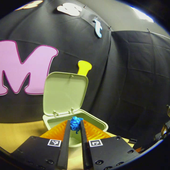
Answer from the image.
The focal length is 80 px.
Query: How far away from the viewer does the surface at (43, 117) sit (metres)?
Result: Roughly 0.233 m.
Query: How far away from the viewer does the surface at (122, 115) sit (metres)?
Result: Roughly 0.694 m.
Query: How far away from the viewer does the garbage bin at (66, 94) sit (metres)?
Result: Roughly 0.293 m.
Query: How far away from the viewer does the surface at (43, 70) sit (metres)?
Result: Roughly 0.345 m.
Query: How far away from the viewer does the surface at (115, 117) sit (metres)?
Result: Roughly 0.737 m.
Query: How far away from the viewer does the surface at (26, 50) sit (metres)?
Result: Roughly 0.236 m.
